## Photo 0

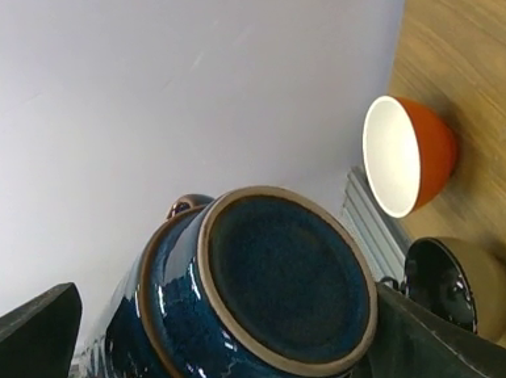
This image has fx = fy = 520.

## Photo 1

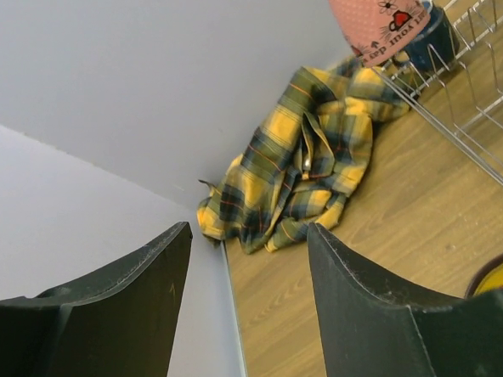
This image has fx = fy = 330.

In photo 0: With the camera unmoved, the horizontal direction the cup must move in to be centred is left.
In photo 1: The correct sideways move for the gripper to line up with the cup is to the right.
